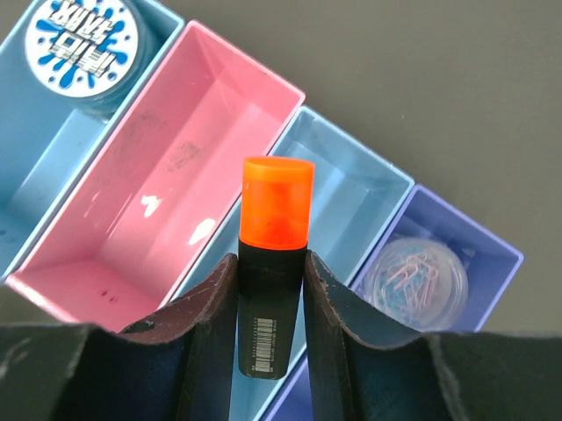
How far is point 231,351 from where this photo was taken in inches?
4.07

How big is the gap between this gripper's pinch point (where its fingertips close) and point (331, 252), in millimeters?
108

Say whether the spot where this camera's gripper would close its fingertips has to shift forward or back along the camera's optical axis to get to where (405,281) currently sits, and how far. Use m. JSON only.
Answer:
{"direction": "forward", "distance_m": 0.063}

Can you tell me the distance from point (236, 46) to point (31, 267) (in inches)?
7.70

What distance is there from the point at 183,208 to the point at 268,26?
14.8 cm

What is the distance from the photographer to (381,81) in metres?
0.256

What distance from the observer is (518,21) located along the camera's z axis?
259 millimetres

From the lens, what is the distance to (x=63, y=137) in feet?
0.798

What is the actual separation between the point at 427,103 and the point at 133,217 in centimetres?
23.1

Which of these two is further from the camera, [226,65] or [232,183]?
[232,183]

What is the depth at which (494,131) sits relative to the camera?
0.847ft

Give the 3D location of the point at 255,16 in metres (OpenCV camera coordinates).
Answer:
(-0.019, -0.147, 0.253)

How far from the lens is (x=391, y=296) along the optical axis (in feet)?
0.683

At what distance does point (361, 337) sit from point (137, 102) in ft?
0.538

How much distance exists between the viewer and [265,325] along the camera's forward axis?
0.465ft

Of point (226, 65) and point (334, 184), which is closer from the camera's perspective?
point (226, 65)

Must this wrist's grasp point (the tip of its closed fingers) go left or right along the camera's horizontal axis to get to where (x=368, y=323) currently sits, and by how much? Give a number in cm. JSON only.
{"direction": "right", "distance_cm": 2.3}

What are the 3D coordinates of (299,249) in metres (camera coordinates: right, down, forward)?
(0.007, 0.014, 0.132)

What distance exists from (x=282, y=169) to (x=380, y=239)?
0.084 m

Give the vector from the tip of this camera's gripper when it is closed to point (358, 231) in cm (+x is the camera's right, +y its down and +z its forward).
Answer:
(5.4, -0.9, 7.4)

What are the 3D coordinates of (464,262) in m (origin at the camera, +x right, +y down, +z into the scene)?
(0.118, 0.032, 0.220)

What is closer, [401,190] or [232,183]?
[401,190]

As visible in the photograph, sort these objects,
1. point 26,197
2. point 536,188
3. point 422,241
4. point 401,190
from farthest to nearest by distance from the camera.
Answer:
point 536,188 > point 26,197 > point 422,241 > point 401,190

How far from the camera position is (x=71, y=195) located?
175 millimetres

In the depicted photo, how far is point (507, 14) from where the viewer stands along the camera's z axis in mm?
259

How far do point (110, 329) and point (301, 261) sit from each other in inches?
4.81

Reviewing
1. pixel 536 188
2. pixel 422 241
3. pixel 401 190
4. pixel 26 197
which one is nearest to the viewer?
pixel 401 190
